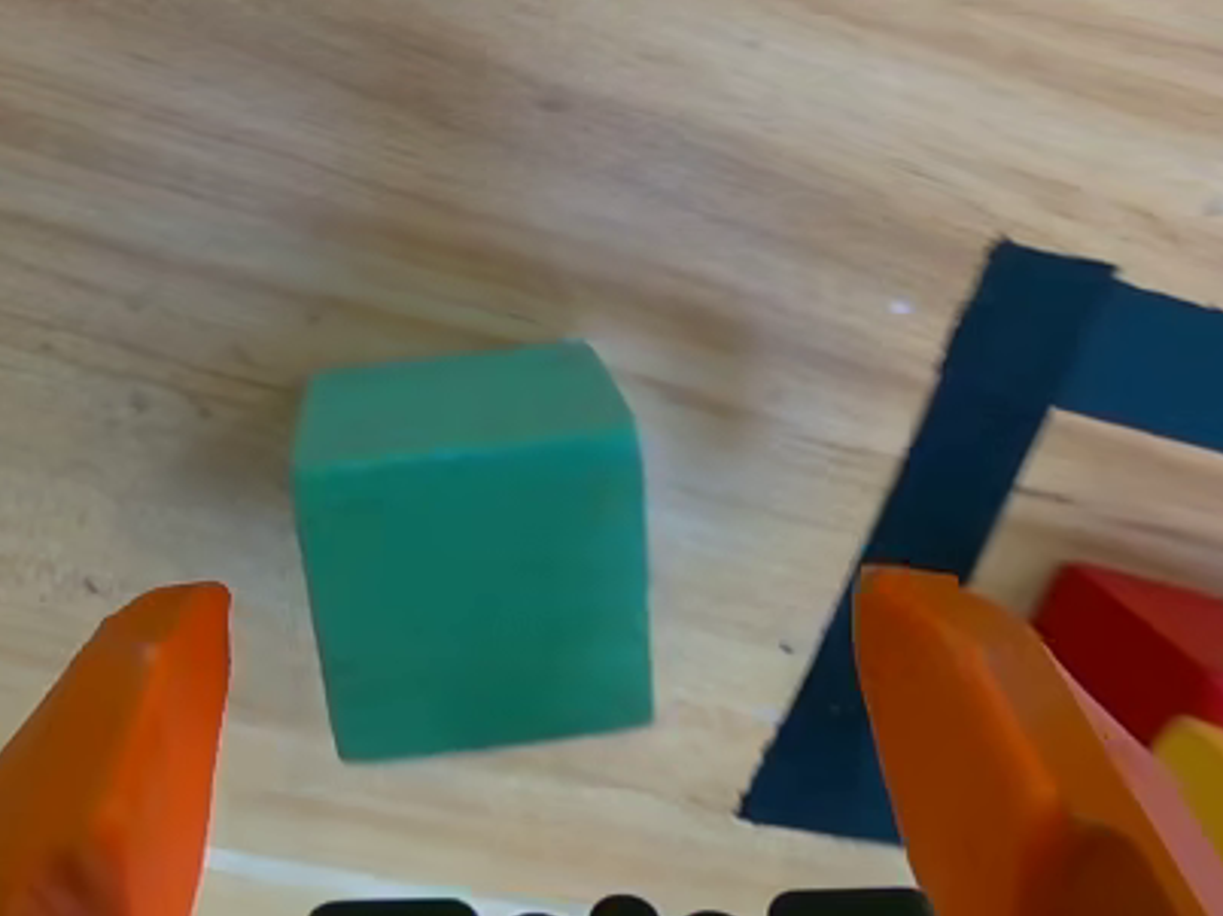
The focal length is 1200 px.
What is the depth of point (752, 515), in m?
0.184
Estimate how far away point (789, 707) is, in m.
0.200
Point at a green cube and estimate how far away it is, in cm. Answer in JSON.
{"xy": [473, 549], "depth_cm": 13.9}
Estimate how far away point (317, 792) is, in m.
0.200
